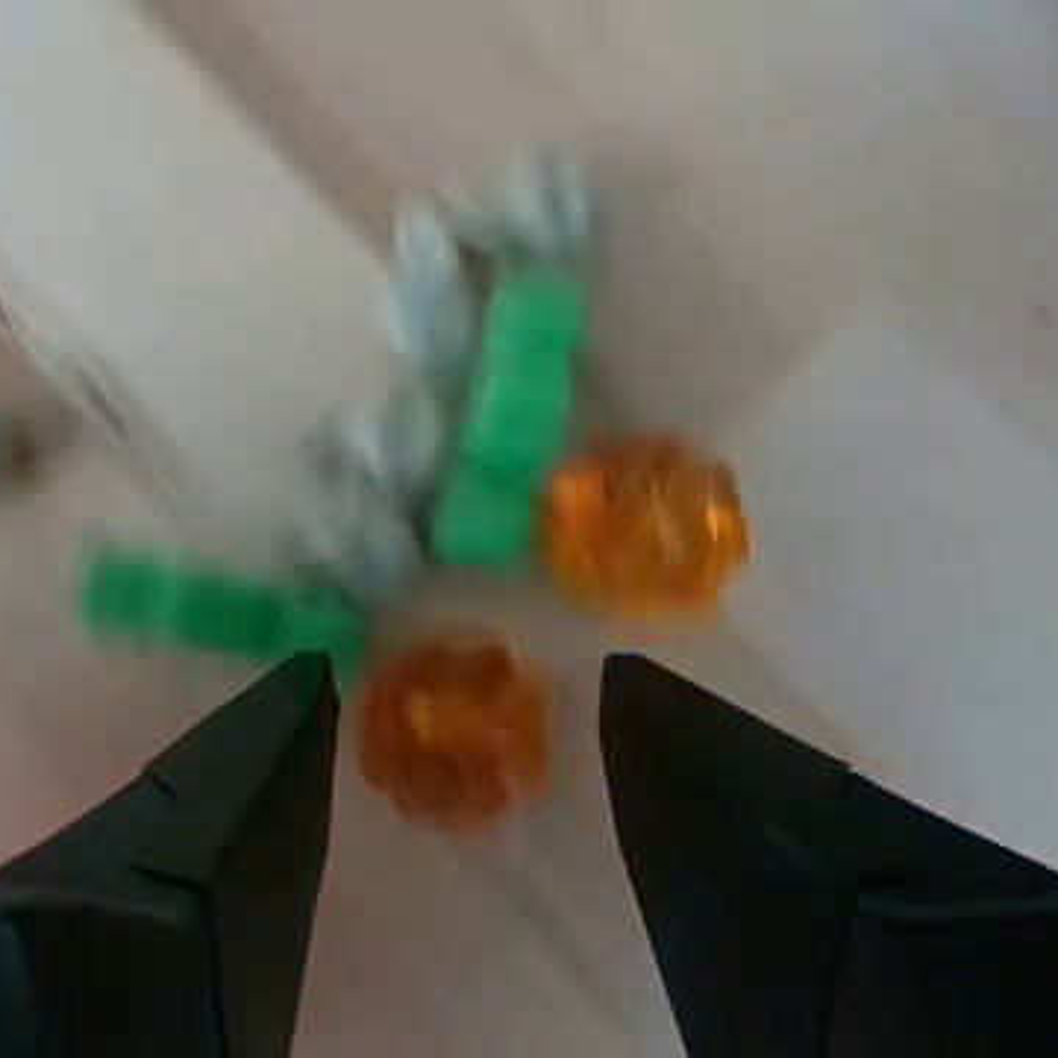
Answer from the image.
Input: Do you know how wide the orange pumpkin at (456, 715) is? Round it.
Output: Around 2 centimeters.
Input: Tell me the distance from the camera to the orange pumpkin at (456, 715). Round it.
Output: Around 11 centimeters.
